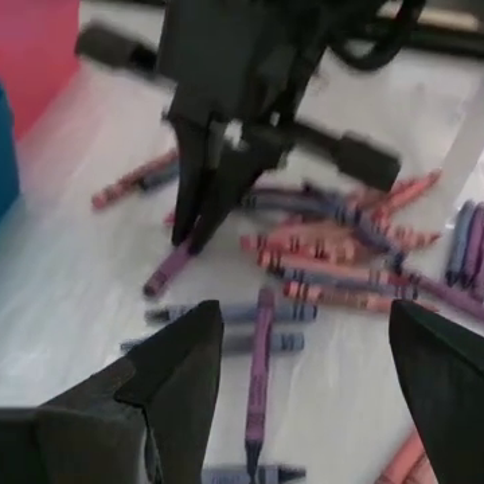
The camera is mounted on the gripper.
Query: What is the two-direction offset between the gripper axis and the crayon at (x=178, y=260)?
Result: Left by 6.5 centimetres, down by 4.5 centimetres
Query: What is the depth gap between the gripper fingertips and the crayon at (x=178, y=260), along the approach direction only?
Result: 15.6 centimetres
